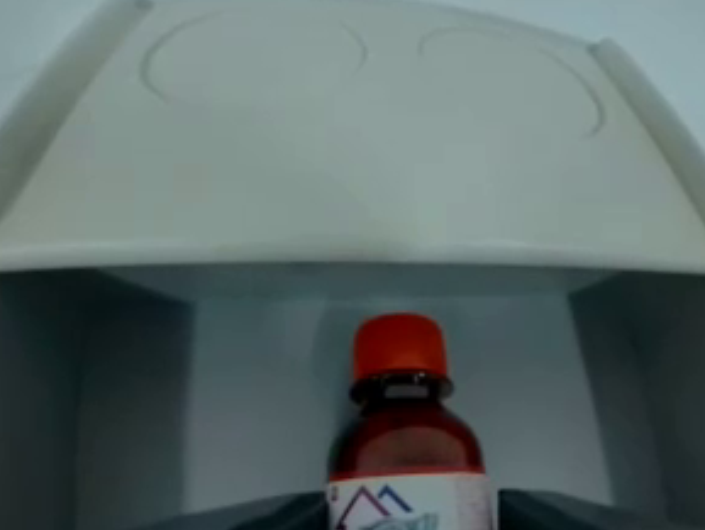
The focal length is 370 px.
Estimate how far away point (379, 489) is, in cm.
7.9
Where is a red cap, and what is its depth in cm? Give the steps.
Position in the image: (389, 343)
Edges: (354, 347), (441, 344)
Size in pixels = √((441 - 354)² + (347 - 344)²) = 87 px
Physical size ≈ 2.4 cm
Depth = focal length × physical size / size in pixels = 370 × 2.4 / 87 = 10.2 cm
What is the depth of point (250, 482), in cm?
11.3
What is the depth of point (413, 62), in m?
0.113
